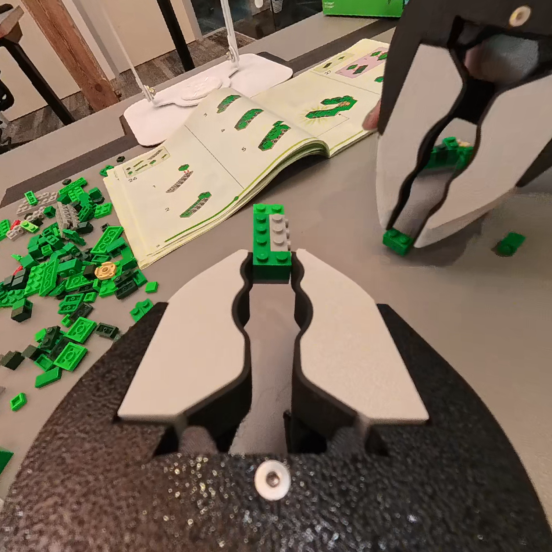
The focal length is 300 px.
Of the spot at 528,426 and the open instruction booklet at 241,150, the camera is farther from the open instruction booklet at 241,150.
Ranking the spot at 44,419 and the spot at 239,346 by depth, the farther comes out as the spot at 44,419.
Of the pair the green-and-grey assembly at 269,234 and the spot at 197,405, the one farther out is the green-and-grey assembly at 269,234.
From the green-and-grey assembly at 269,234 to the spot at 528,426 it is 139 mm.
